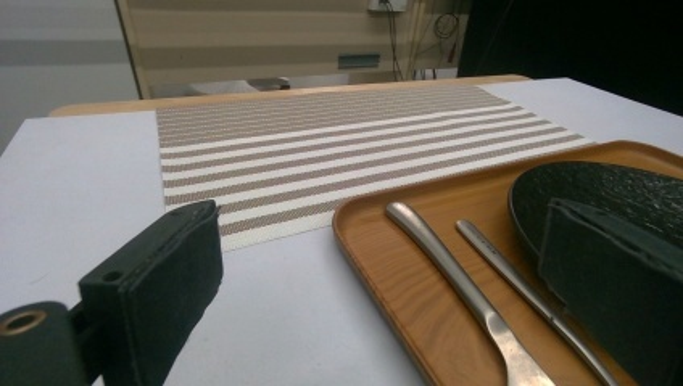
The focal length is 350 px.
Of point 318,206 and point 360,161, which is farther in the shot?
point 360,161

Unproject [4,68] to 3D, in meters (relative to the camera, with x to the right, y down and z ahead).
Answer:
(-1.013, -0.373, 1.041)

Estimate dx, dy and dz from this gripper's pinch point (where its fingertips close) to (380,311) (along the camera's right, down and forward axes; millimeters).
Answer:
(10, 53, 63)

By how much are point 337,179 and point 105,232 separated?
6.46 inches

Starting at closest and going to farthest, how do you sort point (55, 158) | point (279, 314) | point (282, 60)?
1. point (279, 314)
2. point (55, 158)
3. point (282, 60)

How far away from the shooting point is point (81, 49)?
110.1 centimetres

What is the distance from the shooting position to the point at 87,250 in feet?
0.67

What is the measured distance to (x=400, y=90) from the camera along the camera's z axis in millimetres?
493

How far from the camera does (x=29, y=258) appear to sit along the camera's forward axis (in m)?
0.20

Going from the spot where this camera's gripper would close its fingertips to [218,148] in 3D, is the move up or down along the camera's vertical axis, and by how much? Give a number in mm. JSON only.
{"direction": "up", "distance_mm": 47}

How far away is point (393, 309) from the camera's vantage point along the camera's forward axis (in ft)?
0.59

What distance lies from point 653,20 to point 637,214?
3.535ft

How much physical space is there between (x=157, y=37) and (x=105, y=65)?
0.19 meters

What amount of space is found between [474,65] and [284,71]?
819 millimetres

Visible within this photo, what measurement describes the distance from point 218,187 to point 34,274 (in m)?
0.12

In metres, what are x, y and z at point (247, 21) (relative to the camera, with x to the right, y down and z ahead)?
(-0.358, -0.643, 1.304)

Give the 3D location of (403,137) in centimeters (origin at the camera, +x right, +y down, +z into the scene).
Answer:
(6.4, -5.8, 36.6)

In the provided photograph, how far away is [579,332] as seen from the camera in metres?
0.17

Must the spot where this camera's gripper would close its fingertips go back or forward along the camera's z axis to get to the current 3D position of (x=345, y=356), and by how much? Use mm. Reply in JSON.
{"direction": "forward", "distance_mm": 49}

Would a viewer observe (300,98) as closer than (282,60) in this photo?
Yes

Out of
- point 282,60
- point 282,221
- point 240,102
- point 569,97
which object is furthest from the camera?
point 282,60

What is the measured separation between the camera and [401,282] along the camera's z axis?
0.647 ft

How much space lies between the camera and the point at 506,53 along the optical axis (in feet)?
4.62

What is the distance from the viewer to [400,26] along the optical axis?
5.135 feet

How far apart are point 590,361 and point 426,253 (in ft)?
0.31

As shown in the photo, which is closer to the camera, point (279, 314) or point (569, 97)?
point (279, 314)

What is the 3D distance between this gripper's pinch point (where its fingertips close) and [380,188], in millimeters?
169
